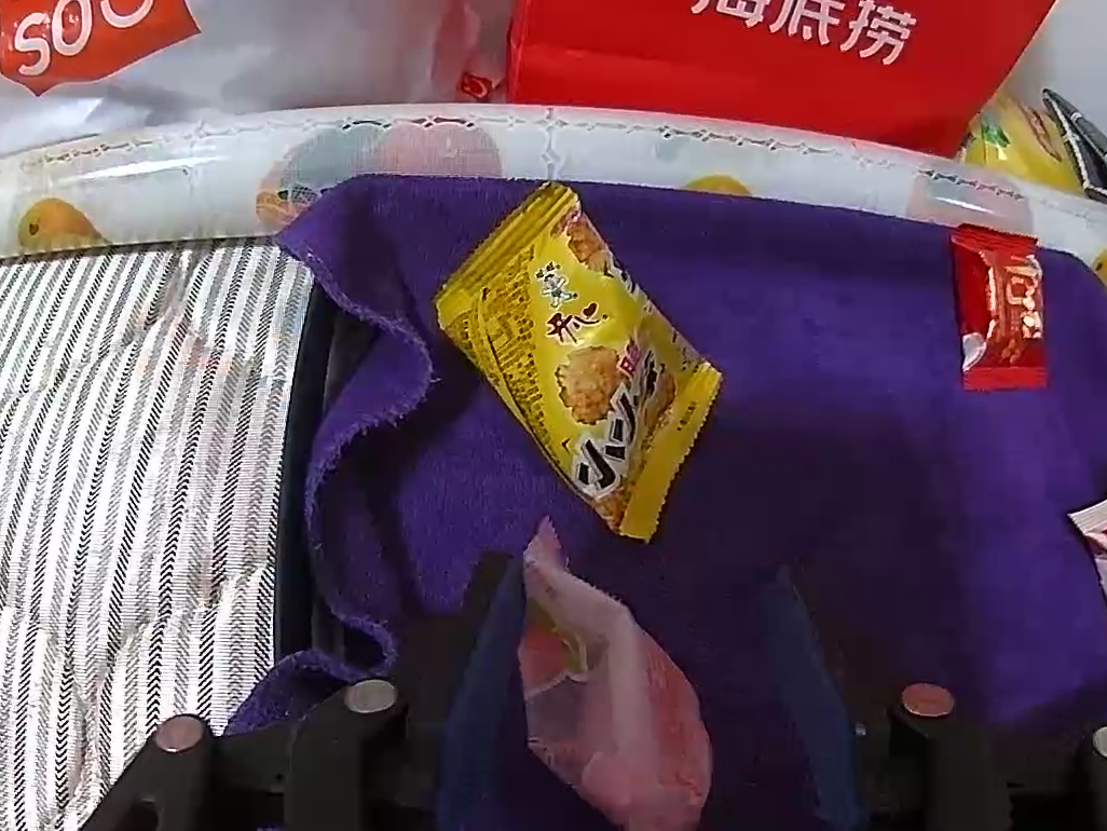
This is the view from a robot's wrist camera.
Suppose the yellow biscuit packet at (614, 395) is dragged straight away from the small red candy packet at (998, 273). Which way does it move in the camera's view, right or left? Left
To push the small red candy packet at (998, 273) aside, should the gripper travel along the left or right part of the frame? Right
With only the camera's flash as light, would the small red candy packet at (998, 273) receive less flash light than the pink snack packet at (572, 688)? Yes
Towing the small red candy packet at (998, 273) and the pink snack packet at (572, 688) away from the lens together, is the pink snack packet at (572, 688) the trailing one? Yes
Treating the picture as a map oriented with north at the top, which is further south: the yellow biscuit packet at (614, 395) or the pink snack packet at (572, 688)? The pink snack packet
